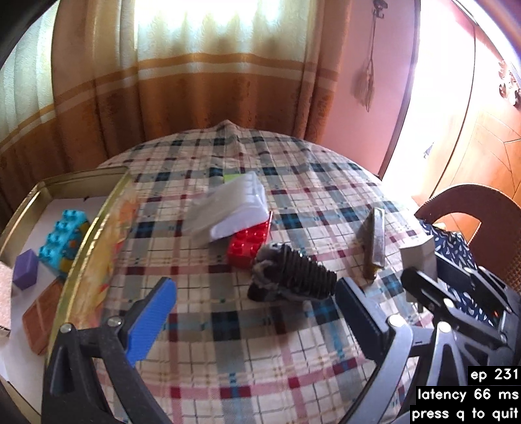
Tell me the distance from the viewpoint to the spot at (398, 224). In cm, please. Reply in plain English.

Looks like 22.1cm.

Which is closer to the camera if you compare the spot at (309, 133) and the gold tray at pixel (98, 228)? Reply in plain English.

It's the gold tray at pixel (98, 228).

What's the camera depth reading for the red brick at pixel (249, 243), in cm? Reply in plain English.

The red brick at pixel (249, 243) sits about 17.2cm away.

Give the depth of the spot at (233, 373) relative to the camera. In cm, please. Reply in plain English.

11.0cm.

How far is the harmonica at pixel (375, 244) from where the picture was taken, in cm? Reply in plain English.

17.3cm, roughly.

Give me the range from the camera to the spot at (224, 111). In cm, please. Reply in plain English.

I'd estimate 55.1cm.

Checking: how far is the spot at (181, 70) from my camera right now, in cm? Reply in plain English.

43.6cm.

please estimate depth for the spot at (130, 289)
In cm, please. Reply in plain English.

Roughly 14.7cm.

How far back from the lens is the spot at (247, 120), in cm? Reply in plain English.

Its depth is about 57.3cm.

